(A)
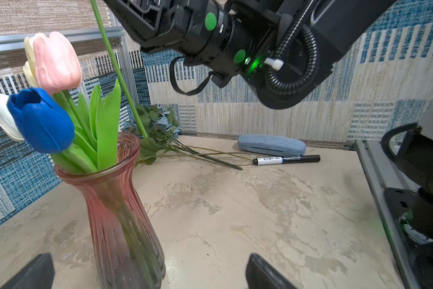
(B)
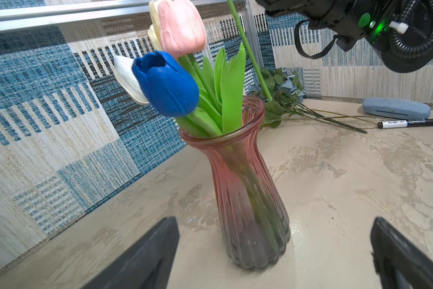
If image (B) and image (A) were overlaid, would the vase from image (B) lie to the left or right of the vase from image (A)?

right

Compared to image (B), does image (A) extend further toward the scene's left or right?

right

